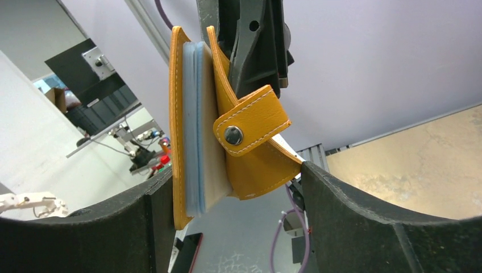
> Robot, how far are your fingertips from the shiny metal snap (cm)? Number only.
2.9
